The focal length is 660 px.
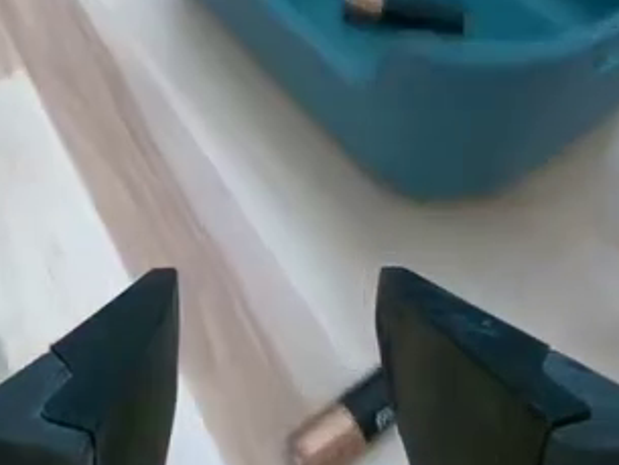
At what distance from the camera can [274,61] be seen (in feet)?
0.762

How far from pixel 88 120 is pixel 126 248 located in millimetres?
60

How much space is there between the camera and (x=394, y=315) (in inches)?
3.88

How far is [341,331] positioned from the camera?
0.196 meters

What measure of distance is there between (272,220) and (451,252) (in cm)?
5.6

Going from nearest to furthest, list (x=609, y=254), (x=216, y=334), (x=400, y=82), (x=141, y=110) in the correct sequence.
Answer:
(x=400, y=82) → (x=216, y=334) → (x=609, y=254) → (x=141, y=110)

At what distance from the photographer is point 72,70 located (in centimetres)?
24.9

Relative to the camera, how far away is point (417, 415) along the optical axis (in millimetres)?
93

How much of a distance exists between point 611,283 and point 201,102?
147 mm

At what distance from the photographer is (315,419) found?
18.2 centimetres

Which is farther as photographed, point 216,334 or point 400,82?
point 216,334

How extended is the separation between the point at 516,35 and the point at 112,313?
0.737ft

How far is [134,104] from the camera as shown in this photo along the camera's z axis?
0.788ft

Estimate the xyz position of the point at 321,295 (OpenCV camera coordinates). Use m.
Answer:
(0.003, 0.019, 0.202)

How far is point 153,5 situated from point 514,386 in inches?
9.69

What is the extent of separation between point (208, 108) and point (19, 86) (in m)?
0.077

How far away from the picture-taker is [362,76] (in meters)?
0.180

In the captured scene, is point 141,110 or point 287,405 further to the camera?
point 141,110

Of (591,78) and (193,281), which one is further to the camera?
(193,281)

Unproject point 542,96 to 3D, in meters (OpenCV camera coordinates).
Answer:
(0.057, -0.034, 0.171)

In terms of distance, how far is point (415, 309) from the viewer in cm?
9.1

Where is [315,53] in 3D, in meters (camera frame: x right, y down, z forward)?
(0.001, -0.054, 0.196)

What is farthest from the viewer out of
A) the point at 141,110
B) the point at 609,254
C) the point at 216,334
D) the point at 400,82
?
the point at 141,110
